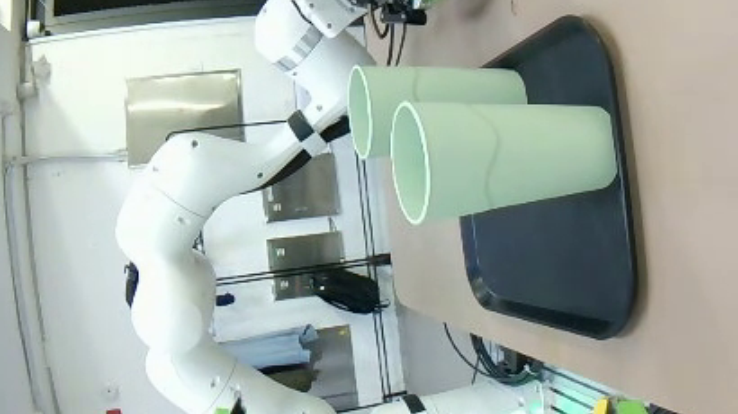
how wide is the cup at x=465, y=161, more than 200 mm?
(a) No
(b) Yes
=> (a) No
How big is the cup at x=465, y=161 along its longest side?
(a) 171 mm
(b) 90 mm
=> (a) 171 mm
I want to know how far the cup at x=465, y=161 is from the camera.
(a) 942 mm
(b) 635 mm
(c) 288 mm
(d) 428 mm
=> (d) 428 mm
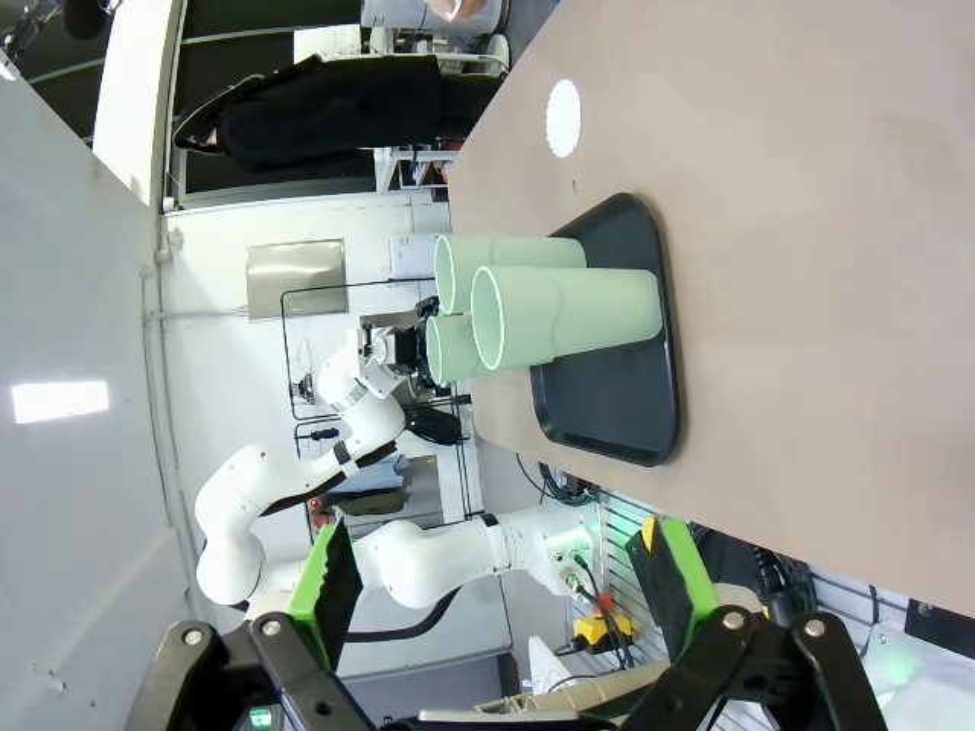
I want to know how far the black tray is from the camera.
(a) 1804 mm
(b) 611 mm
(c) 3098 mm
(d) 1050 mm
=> (b) 611 mm
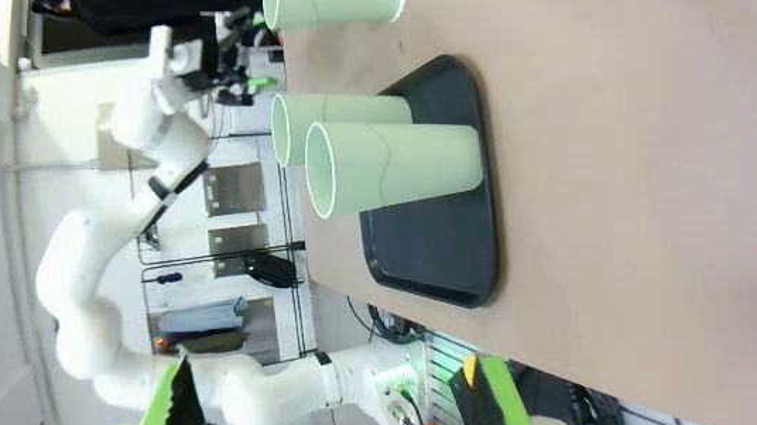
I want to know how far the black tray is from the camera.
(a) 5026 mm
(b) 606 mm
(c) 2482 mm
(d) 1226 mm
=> (b) 606 mm
